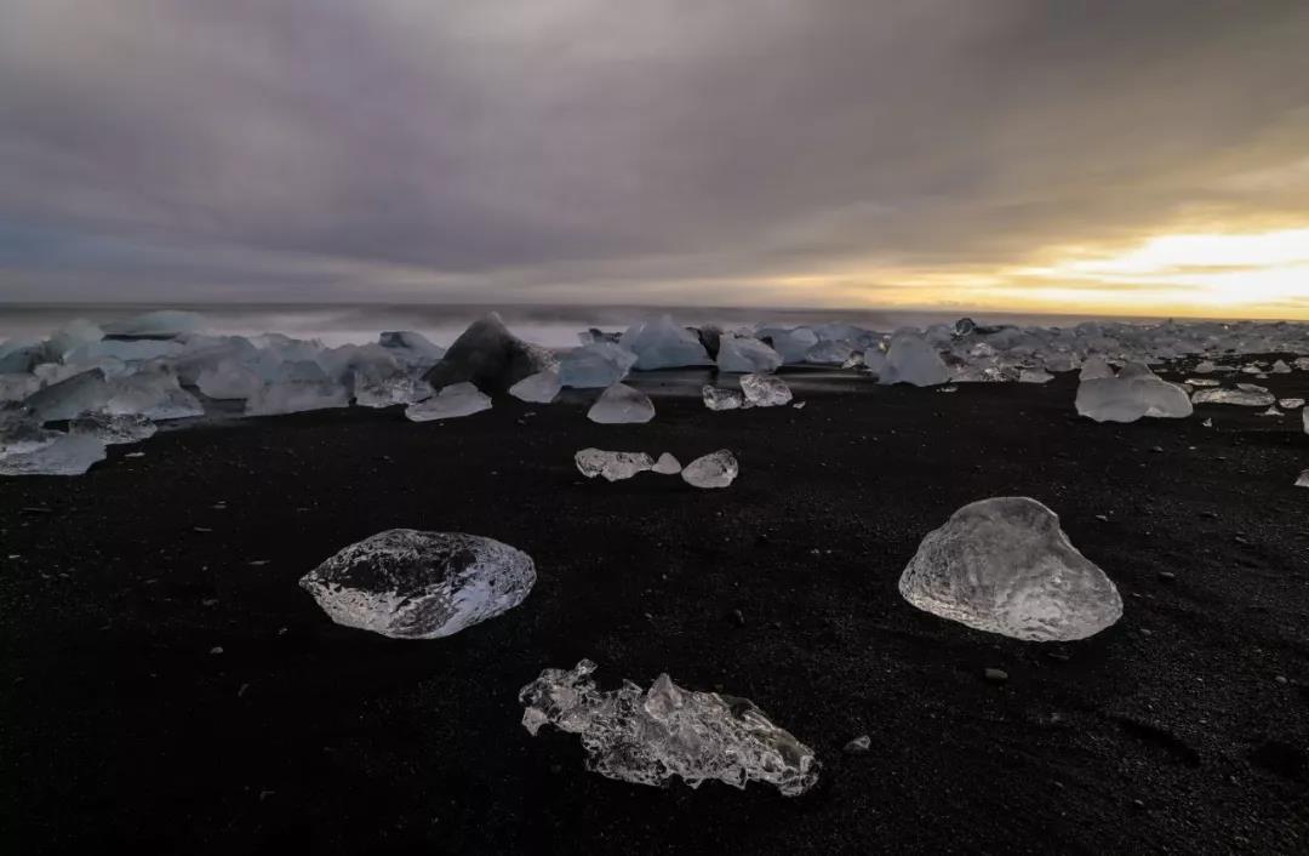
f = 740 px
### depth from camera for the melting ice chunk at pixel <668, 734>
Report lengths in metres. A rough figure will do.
1.14 metres, roughly.

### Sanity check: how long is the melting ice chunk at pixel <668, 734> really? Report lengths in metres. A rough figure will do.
It measures roughly 0.47 metres.

